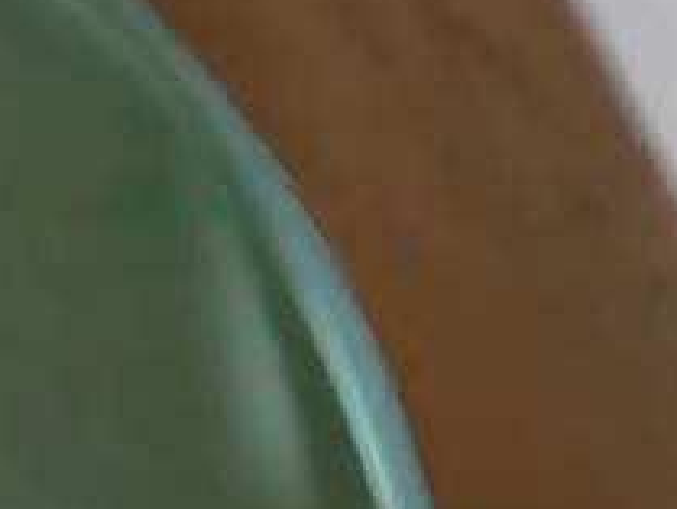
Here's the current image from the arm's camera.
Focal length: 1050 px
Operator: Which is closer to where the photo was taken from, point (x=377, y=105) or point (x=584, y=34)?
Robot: point (x=377, y=105)
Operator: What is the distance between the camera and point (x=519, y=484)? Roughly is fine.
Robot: Roughly 547 mm from the viewpoint.
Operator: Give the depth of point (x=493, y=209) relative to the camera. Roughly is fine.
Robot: Point (x=493, y=209) sits about 553 mm away.
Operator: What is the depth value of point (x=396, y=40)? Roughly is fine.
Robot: Depth: 507 mm.
